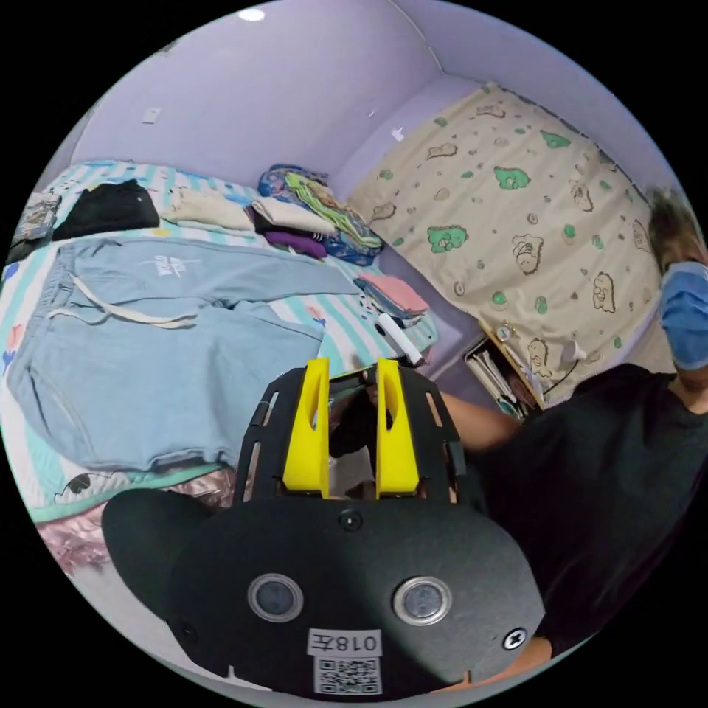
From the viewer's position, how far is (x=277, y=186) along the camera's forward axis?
1264 millimetres

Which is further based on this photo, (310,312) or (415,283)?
(415,283)

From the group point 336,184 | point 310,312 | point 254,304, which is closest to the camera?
point 254,304

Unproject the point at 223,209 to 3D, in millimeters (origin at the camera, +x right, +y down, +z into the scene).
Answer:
(-562, -636, 636)

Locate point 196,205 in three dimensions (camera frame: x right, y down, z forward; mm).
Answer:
(-623, -602, 524)

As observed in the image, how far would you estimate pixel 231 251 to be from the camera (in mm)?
588

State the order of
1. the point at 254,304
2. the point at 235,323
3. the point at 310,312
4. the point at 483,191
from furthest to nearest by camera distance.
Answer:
1. the point at 483,191
2. the point at 310,312
3. the point at 254,304
4. the point at 235,323

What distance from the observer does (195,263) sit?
432 millimetres

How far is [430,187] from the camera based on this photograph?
48.00 inches

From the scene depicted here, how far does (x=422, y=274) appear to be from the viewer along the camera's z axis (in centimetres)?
150.3

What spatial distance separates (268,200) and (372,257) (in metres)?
1.017

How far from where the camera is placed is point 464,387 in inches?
47.61

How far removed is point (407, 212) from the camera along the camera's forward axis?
136.3 cm

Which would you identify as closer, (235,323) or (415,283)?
(235,323)

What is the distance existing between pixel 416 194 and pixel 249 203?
4.101 ft

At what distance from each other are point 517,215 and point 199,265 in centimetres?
182.8

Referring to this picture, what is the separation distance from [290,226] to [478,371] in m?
1.245

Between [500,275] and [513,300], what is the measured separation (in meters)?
0.198

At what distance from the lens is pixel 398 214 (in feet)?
4.610

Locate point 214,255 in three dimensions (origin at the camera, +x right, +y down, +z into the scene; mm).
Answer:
(-442, -326, 514)

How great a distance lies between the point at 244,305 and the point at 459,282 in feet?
4.581

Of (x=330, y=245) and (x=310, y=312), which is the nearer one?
(x=310, y=312)

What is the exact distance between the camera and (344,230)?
123.1 centimetres
